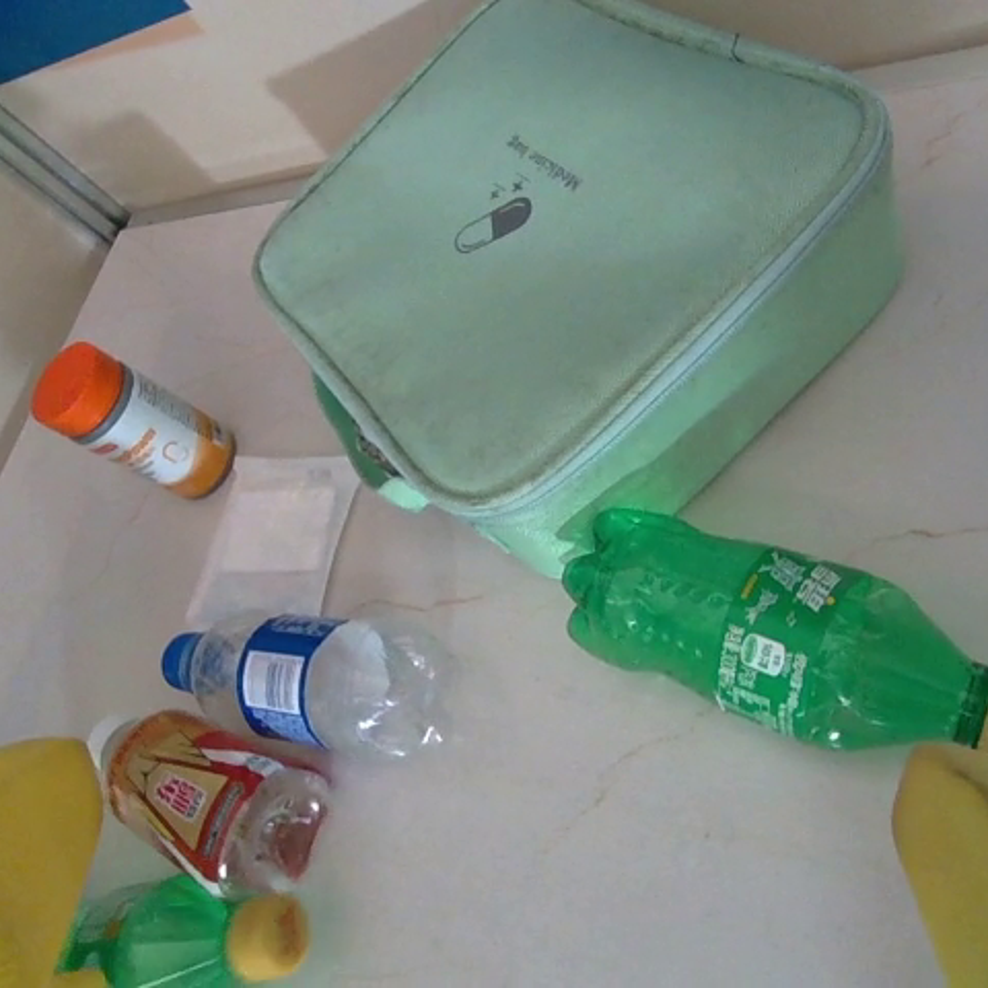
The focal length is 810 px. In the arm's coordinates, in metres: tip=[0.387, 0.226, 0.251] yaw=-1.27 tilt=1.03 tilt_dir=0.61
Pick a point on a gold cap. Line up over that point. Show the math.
Gold cap: pixel (268, 941)
Where the gripper would land: (801, 878)
Error right in the image ≈ -0.194 m
Error up in the image ≈ -0.021 m
Image right, in the arm's axes = (cos(yaw), sin(yaw)) = (cos(-1.27), sin(-1.27)) = (0.296, -0.955)
Image up, in the arm's axes = (-sin(yaw), cos(yaw)) = (0.955, 0.296)
Move = error right · image right + error up · image up = -0.194 · (0.296, -0.955) + (-0.021) · (0.955, 0.296) = (-0.077, 0.179) m
Goal = tip + move = (0.387, 0.226) + (-0.077, 0.179) = (0.310, 0.405) m
Distance to move = √((-0.077)² + 0.179²) = 0.195 m
Lined up before moving (within 0.02 m)? 0.195 ≥ 0.02, so no
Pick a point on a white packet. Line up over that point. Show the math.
White packet: pixel (287, 505)
Where the gripper would land: (801, 878)
Error right in the image ≈ -0.249 m
Error up in the image ≈ 0.200 m
Image right, in the arm's axes = (cos(yaw), sin(yaw)) = (cos(-1.27), sin(-1.27)) = (0.296, -0.955)
Image up, in the arm's axes = (-sin(yaw), cos(yaw)) = (0.955, 0.296)
Move = error right · image right + error up · image up = -0.249 · (0.296, -0.955) + 0.200 · (0.955, 0.296) = (0.117, 0.297) m
Goal = tip + move = (0.387, 0.226) + (0.117, 0.297) = (0.504, 0.523) m
Distance to move = √(0.117² + 0.297²) = 0.319 m
Lined up before moving (within 0.02 m)? 0.319 ≥ 0.02, so no
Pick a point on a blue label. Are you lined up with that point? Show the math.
Blue label: pixel (280, 647)
Where the gripper would land: (801, 878)
Error right in the image ≈ -0.193 m
Error up in the image ≈ 0.093 m
Image right, in the arm's axes = (cos(yaw), sin(yaw)) = (cos(-1.27), sin(-1.27)) = (0.296, -0.955)
Image up, in the arm's axes = (-sin(yaw), cos(yaw)) = (0.955, 0.296)
Move = error right · image right + error up · image up = -0.193 · (0.296, -0.955) + 0.093 · (0.955, 0.296) = (0.032, 0.212) m
Goal = tip + move = (0.387, 0.226) + (0.032, 0.212) = (0.419, 0.438) m
Distance to move = √(0.032² + 0.212²) = 0.214 m
Lined up (within 0.02 m)? 0.214 ≥ 0.02, so no
